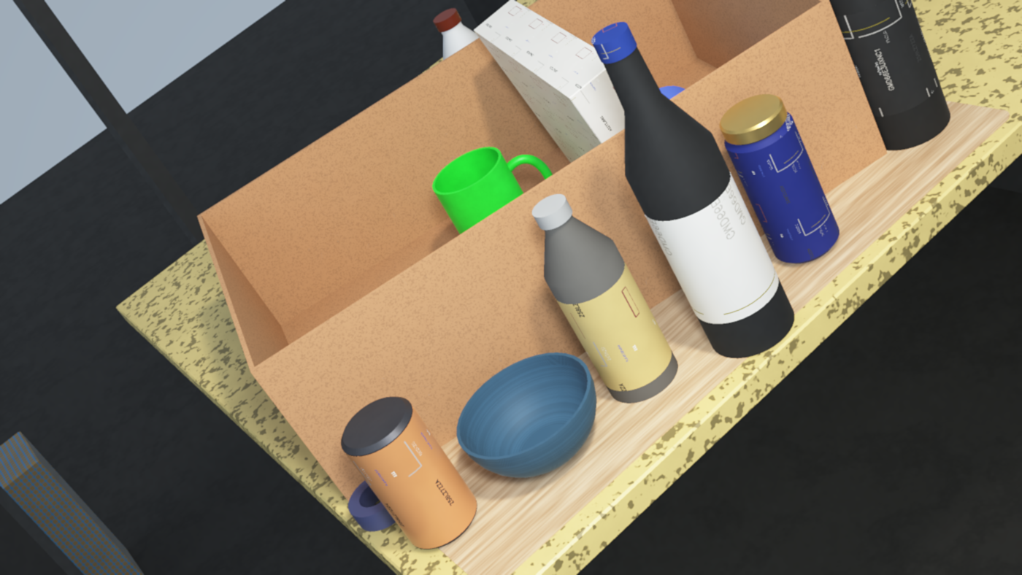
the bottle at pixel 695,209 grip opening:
2.9 inches
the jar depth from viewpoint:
44.0 inches
